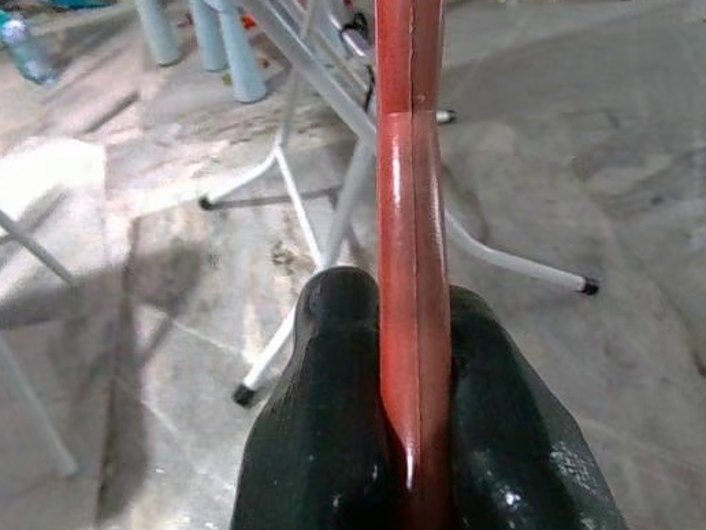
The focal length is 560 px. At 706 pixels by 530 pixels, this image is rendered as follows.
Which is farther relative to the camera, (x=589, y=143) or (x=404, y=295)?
(x=589, y=143)

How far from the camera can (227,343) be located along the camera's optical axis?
96.8 centimetres

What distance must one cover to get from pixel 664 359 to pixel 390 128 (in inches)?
35.24

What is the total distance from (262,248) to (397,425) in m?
1.065

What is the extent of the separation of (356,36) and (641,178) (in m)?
0.649

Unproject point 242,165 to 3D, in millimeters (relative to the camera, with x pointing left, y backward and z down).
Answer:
(259, -1306, -236)

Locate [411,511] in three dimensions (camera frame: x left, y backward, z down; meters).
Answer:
(-0.006, -0.058, 0.026)

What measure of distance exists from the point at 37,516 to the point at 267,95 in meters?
1.100

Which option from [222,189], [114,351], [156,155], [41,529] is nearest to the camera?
[41,529]

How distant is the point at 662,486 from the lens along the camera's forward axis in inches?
28.17

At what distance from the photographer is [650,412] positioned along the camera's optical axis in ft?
2.562

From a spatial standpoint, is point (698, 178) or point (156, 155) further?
point (156, 155)

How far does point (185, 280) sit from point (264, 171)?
10.52 inches

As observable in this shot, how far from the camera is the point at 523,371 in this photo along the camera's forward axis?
0.214 ft

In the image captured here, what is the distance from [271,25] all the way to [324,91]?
0.307 feet

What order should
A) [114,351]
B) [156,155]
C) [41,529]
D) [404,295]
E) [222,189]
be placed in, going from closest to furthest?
[404,295] → [41,529] → [114,351] → [222,189] → [156,155]

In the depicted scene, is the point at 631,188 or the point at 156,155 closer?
the point at 631,188

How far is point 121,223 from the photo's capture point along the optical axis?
1.240 metres

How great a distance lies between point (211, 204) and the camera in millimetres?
1204

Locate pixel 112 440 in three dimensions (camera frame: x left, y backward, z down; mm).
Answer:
(385, -885, 281)

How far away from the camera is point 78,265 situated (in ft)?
3.840

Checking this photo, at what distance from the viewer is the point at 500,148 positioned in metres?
1.177

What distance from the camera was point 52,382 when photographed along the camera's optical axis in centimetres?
97.7
